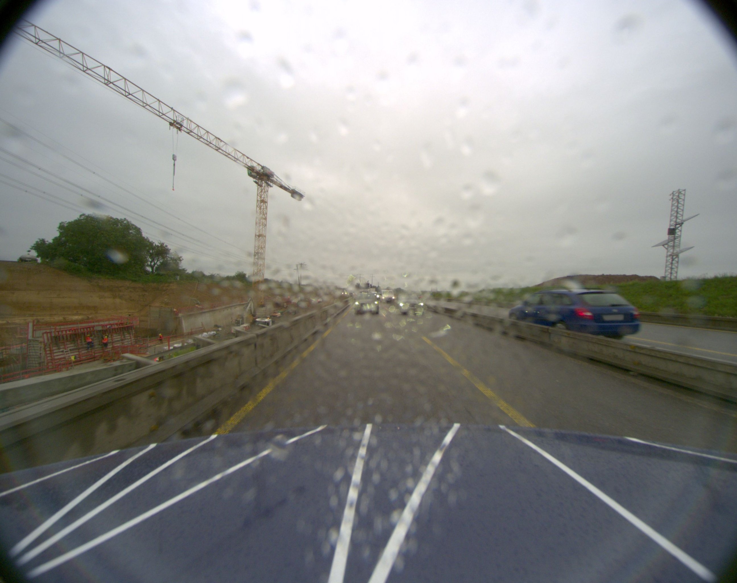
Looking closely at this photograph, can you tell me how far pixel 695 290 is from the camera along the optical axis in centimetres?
1646

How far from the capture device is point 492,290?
144 ft

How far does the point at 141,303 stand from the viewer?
55.2 metres

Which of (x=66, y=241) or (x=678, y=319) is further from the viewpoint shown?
(x=66, y=241)

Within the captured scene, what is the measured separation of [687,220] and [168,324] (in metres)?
74.7

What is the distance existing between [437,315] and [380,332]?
771cm

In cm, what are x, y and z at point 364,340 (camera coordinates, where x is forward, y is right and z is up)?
(884, -19, -157)

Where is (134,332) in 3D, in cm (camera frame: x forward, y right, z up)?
(3819, -3475, -555)

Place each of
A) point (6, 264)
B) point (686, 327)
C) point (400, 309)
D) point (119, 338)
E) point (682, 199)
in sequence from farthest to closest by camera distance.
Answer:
point (6, 264)
point (119, 338)
point (682, 199)
point (400, 309)
point (686, 327)

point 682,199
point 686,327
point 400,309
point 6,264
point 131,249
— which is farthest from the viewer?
point 131,249

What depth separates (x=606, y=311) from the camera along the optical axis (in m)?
6.23

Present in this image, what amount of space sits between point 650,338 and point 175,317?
60248 millimetres

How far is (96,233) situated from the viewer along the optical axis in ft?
183

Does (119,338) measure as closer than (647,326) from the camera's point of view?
No

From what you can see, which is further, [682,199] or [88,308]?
[88,308]

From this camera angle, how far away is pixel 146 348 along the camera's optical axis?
127ft

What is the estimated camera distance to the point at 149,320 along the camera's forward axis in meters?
48.6

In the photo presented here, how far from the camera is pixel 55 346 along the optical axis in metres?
28.9

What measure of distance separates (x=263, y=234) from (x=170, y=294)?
78.3ft

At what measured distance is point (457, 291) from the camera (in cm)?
6886

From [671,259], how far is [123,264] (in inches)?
3789

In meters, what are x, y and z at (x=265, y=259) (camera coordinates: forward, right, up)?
(57.41, -23.16, 7.64)

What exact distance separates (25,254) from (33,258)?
138 centimetres
